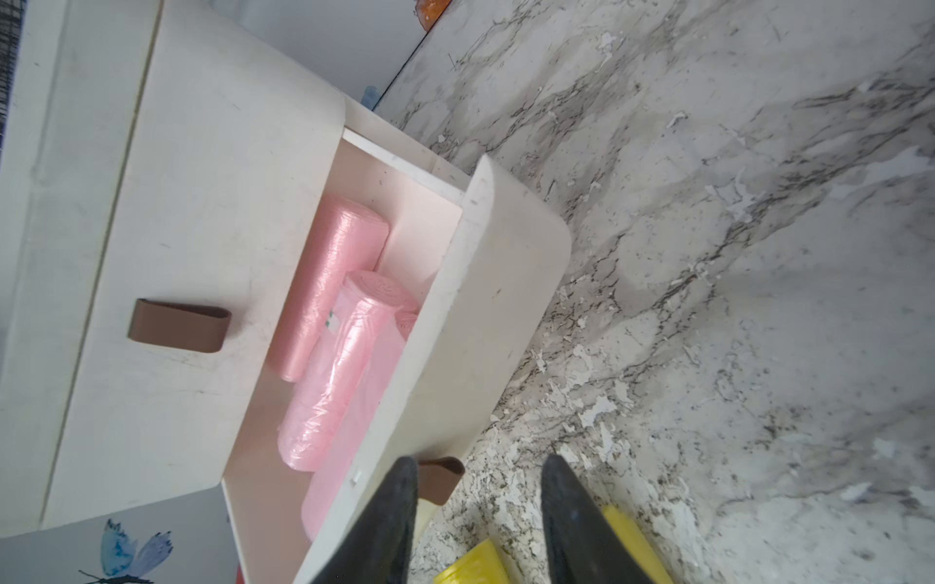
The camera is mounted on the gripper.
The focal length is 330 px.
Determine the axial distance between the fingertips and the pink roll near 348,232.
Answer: 0.149 metres along the approach axis.
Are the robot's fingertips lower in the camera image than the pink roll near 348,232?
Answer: Yes.
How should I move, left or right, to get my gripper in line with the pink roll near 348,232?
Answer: Left for the pink roll near 348,232.
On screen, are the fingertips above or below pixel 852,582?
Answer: The fingertips appear above pixel 852,582 in the photo.
